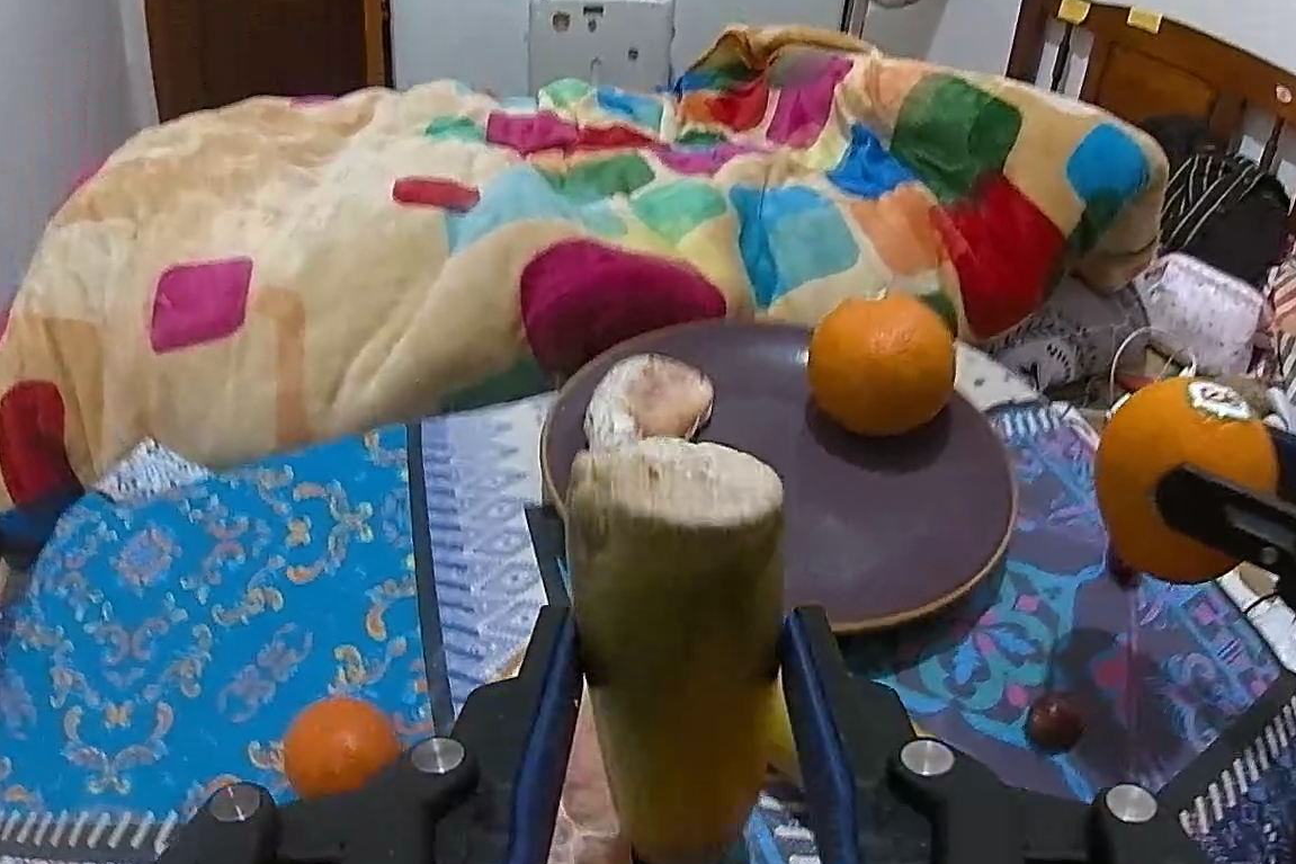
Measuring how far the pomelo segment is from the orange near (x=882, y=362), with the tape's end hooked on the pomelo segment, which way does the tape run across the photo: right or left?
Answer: Right
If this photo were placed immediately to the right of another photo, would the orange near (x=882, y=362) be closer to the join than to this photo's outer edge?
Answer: No
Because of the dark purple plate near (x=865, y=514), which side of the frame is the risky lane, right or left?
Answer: Right
